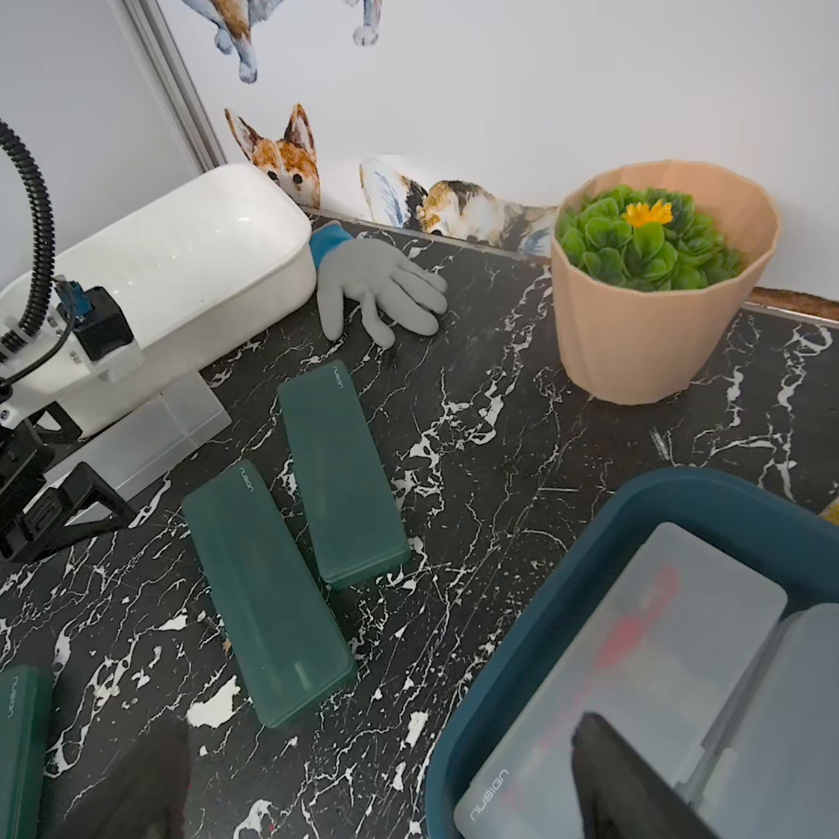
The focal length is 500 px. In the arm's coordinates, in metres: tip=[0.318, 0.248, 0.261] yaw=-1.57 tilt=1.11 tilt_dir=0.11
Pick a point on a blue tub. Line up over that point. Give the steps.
Blue tub: at (501, 659)
Going straight down, the gripper lands at: (471, 811)
Offset right in the image ≈ 0.024 m
Offset up in the image ≈ 0.060 m
Image right, in the arm's axes = (cos(yaw), sin(yaw)) = (cos(-1.57), sin(-1.57)) = (0.001, -1.000)
Image up, in the arm's axes = (-sin(yaw), cos(yaw)) = (1.000, 0.001)
Move = offset right * image right + offset up * image up = 0.024 * (0.001, -1.000) + 0.060 * (1.000, 0.001) = (0.060, -0.024) m
New position = tip + move = (0.318, 0.248) + (0.060, -0.024) = (0.378, 0.224) m
Distance to move = sqrt(0.060^2 + (-0.024)^2) = 0.065 m
Lined up before moving (within 0.02 m)? 0.065 >= 0.02, so no
